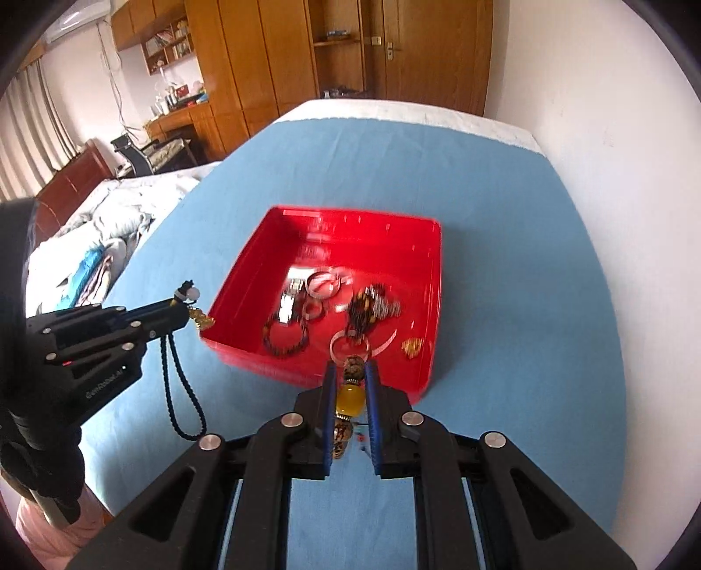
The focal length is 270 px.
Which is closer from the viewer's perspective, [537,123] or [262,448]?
[262,448]

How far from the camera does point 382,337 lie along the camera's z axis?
1.013ft

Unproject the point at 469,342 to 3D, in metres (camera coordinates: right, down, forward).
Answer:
(0.138, 0.051, 0.299)

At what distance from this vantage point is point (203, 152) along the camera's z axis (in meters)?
2.095

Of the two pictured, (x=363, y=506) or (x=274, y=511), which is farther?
(x=363, y=506)

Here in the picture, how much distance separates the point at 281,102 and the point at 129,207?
1.368m

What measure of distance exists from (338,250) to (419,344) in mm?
182

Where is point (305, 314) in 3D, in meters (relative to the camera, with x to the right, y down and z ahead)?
(-0.059, 0.018, 0.329)

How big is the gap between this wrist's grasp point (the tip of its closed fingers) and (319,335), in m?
0.191

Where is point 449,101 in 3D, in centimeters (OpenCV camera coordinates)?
(84.9, -174.8, 179.3)

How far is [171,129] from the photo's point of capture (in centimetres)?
188.5

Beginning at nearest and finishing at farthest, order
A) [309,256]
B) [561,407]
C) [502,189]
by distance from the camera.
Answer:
[561,407]
[309,256]
[502,189]

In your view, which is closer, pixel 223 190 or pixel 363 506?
pixel 363 506

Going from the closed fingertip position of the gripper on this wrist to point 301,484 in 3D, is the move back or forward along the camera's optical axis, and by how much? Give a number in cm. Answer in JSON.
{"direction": "forward", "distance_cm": 9.2}

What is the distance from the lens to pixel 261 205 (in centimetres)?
47.4

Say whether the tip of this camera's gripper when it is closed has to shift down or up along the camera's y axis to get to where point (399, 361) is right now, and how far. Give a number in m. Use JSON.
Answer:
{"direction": "down", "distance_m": 0.032}

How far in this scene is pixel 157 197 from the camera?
1.075 metres

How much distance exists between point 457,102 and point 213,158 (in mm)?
2373

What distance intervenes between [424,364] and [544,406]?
167 mm

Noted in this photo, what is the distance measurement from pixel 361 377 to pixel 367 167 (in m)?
0.526

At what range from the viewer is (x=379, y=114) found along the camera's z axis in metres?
0.758

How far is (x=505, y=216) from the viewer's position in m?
0.430

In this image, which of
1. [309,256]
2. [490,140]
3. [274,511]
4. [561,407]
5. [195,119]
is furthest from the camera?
[195,119]

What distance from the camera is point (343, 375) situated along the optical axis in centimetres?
12.1

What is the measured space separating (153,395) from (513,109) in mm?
1775

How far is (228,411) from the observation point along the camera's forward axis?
267mm

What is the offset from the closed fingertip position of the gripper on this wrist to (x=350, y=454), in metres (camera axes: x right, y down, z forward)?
(-0.004, 0.117, 0.109)
